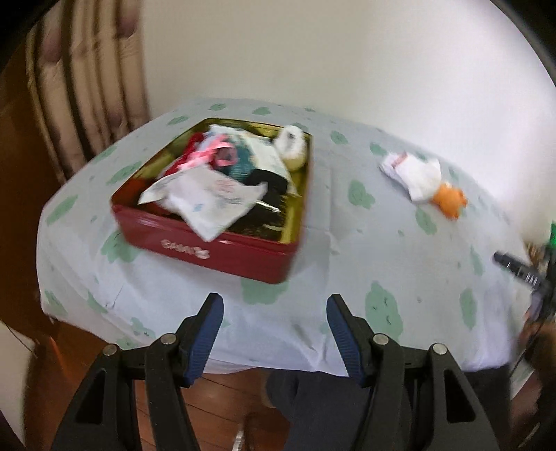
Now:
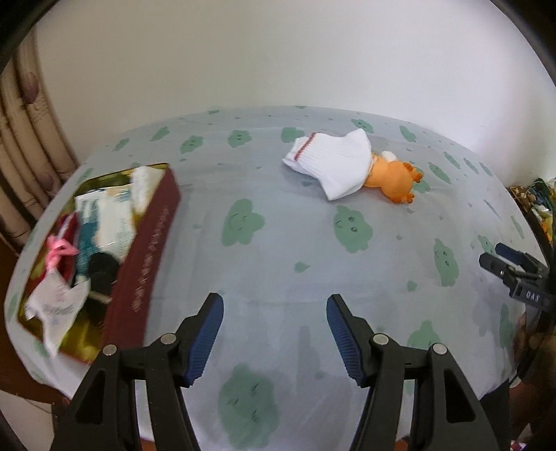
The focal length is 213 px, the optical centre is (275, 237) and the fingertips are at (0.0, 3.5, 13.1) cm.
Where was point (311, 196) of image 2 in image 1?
[401, 194]
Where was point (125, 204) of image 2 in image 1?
[271, 148]
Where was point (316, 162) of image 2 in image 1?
[408, 174]
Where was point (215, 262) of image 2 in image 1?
[347, 213]
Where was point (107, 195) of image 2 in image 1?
[247, 135]
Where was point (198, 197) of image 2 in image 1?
[321, 168]
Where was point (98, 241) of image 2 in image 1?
[256, 163]
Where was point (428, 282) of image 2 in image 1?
[467, 267]
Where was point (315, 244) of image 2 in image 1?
[407, 223]
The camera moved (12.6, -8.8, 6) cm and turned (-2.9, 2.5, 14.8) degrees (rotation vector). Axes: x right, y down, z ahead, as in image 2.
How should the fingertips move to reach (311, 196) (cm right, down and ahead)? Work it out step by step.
Same point in image 1: (401, 194)
Lens distortion: too large to triangulate
Estimated depth ≈ 25.4 cm
Right of the camera ≈ 4.4 cm
Down from the camera ≈ -5.0 cm
From the fingertips = (right, down, depth) - fingertips = (4.4, -5.0, 25.4) - (0.0, 3.5, 13.1) = (4.4, -8.5, 12.3) cm
Between the fingers? no
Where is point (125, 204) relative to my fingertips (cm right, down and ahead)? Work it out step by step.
Same point in image 1: (271, 148)
Lens distortion: too large to triangulate
Estimated depth ≈ 20.1 cm
Right of the camera ≈ -17.3 cm
Down from the camera ≈ -3.8 cm
From the fingertips = (right, down, depth) - fingertips = (-17.3, -3.8, 20.1) - (0.0, 3.5, 13.1) = (-17.3, -7.3, 7.0) cm
Between the fingers? no
